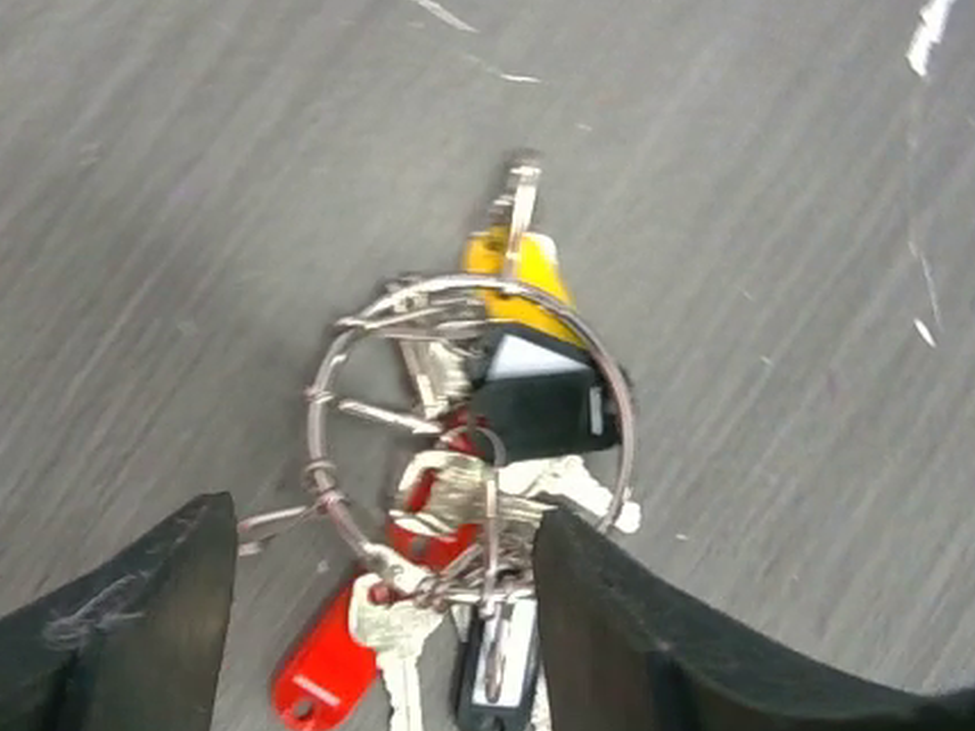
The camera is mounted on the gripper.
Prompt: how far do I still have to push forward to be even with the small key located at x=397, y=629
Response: 2.5 cm forward.

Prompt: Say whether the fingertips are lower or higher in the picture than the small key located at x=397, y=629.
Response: Higher.

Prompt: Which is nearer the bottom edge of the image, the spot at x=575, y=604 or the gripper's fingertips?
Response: The spot at x=575, y=604.

